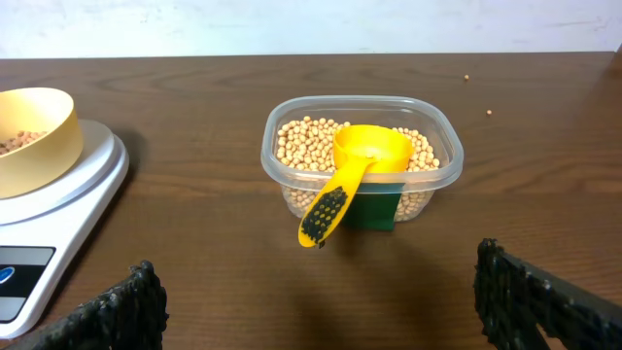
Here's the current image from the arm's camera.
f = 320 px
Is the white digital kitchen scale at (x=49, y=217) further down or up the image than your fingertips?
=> up
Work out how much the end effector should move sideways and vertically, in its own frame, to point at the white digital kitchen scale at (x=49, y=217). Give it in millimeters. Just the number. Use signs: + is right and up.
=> [-219, -72]
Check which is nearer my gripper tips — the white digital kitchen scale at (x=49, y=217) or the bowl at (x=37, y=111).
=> white digital kitchen scale
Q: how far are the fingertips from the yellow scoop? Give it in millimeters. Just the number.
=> 196
